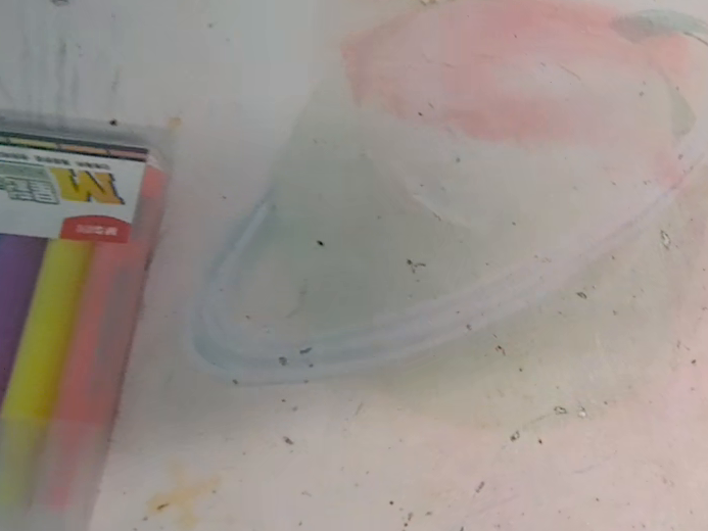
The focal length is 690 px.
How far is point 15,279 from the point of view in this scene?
299mm

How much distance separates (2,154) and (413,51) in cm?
15.9

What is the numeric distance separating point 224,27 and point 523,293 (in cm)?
17.3

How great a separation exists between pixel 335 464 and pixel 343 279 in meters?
0.07

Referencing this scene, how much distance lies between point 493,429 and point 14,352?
170 mm

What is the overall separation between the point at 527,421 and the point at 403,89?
15.0cm

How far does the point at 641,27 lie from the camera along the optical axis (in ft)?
1.04

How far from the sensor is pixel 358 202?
30.8cm

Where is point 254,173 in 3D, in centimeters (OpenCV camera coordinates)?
(-3.6, -3.6, 31.8)

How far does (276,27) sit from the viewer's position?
13.34 inches

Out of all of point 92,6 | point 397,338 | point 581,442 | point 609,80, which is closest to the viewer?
point 581,442

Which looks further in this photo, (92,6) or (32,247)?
(92,6)

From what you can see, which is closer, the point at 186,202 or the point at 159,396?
the point at 159,396

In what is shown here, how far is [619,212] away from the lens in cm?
29.0

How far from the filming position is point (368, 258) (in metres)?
0.30

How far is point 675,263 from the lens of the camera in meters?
0.28

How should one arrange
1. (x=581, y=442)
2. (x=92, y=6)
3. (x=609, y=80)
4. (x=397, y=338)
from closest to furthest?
(x=581, y=442) → (x=397, y=338) → (x=609, y=80) → (x=92, y=6)

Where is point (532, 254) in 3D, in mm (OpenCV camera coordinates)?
(76, -4, 290)

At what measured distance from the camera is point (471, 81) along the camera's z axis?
0.32 meters

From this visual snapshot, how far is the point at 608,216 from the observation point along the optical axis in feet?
0.95

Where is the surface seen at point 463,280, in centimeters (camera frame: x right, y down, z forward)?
(4.6, 0.6, 29.1)

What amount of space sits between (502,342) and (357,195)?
8.6 cm

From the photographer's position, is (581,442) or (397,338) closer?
(581,442)
